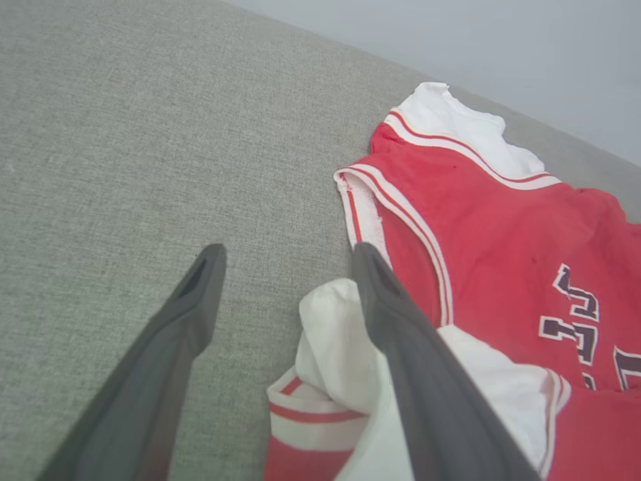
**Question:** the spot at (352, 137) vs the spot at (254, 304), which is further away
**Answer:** The spot at (352, 137)

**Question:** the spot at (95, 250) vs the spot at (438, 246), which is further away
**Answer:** The spot at (438, 246)

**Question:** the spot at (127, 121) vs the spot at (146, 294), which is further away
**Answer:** The spot at (127, 121)

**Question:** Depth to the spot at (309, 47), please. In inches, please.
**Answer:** 12.1 inches

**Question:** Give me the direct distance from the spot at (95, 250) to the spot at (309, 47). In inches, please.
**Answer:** 10.6 inches

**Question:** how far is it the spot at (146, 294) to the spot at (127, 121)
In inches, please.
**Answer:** 4.3 inches

